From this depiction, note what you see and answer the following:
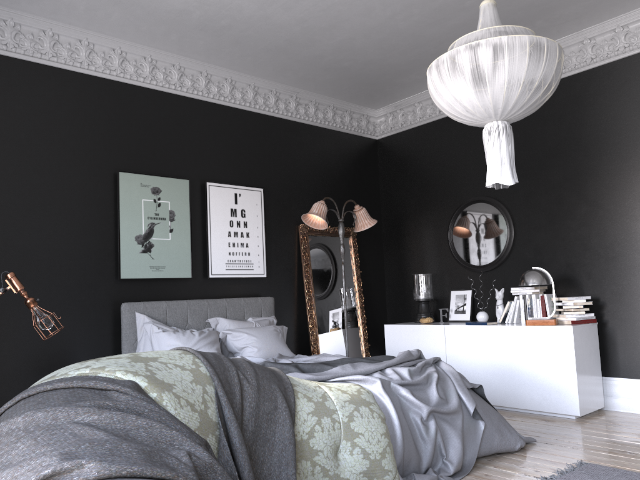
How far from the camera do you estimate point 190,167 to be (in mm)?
6024

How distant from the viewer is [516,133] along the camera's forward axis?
6.44 meters

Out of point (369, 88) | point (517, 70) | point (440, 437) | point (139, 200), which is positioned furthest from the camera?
point (369, 88)

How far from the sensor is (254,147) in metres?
6.62

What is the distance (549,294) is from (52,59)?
17.8 feet

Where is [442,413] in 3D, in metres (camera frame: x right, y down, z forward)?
(0.87, 1.15, 3.94)

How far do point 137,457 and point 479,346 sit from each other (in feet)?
18.5

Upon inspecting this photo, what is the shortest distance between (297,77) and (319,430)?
569 cm

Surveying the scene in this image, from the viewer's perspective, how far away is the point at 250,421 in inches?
56.3

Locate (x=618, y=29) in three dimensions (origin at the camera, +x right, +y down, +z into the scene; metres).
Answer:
(2.99, -2.22, 5.55)

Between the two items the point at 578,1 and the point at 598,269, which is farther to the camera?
the point at 598,269

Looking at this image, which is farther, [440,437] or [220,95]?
[220,95]

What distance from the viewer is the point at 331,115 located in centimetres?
743

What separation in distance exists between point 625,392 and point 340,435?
4879 mm

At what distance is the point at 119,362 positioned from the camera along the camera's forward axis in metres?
1.23

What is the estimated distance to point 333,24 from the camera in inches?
213

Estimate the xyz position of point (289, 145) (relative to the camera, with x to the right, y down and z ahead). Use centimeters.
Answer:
(-38, -133, 698)

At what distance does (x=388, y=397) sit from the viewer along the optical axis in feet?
12.4

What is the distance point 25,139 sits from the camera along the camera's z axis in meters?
4.96

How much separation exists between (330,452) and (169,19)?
4716mm

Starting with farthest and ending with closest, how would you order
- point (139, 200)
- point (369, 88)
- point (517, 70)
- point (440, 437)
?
point (369, 88) → point (139, 200) → point (440, 437) → point (517, 70)

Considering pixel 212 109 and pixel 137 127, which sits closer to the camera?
pixel 137 127

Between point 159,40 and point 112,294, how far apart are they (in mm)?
2569
